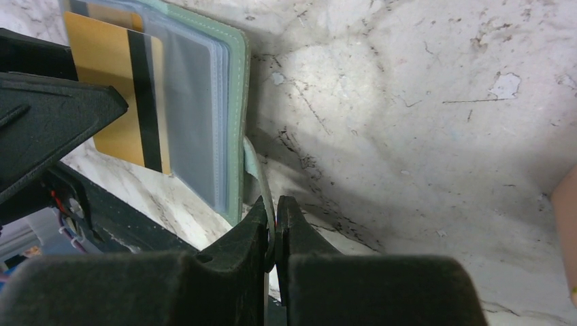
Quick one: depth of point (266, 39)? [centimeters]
about 12.5 centimetres

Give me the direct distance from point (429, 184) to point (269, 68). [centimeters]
about 8.2 centimetres

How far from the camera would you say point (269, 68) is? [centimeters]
about 13.0 centimetres

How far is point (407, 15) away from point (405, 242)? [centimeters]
about 8.9 centimetres

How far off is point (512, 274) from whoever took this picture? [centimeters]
about 10.7 centimetres

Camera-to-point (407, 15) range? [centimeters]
about 9.3 centimetres

